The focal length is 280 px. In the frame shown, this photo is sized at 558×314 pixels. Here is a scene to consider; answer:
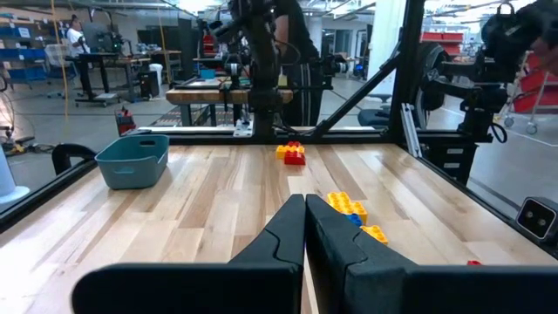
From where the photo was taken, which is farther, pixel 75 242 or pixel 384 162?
pixel 384 162

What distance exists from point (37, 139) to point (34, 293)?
3.894 meters

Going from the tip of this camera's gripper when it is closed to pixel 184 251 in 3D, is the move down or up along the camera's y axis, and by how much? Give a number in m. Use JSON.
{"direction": "down", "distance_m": 0.098}

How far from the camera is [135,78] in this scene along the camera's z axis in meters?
4.355

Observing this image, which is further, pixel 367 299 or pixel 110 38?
pixel 110 38

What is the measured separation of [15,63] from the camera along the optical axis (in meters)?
3.991

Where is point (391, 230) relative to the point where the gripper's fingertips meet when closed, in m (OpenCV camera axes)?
(0.149, 0.083, 0.296)

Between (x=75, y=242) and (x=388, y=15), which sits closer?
(x=75, y=242)

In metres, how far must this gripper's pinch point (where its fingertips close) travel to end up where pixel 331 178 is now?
0.472

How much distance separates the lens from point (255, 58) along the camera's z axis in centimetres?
67.6

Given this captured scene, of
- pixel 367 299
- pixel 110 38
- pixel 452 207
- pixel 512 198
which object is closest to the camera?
pixel 367 299

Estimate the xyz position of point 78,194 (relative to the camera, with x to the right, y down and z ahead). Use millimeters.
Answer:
(-355, 62, 488)

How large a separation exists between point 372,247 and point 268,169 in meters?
0.549

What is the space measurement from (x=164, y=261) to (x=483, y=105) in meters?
0.875

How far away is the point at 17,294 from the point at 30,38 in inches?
210.42

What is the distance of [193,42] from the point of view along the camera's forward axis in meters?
3.350

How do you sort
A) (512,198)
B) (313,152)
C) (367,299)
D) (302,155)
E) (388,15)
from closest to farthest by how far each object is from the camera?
(367,299) < (302,155) < (313,152) < (512,198) < (388,15)

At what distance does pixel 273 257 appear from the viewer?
0.197 feet

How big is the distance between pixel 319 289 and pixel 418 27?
0.772m

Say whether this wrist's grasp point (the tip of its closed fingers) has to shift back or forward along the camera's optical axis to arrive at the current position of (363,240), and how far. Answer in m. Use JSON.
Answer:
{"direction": "back", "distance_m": 0.041}

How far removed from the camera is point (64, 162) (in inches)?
23.63

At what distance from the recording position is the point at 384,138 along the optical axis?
0.793 m

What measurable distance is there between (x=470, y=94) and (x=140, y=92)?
4.542 meters

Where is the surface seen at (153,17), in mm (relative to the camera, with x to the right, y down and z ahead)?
(-1810, -2015, 3979)

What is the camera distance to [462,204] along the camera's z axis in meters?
0.478

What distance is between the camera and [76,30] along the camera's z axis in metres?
3.938

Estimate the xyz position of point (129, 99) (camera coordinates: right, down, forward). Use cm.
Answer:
(-235.0, -92.5, 434.5)
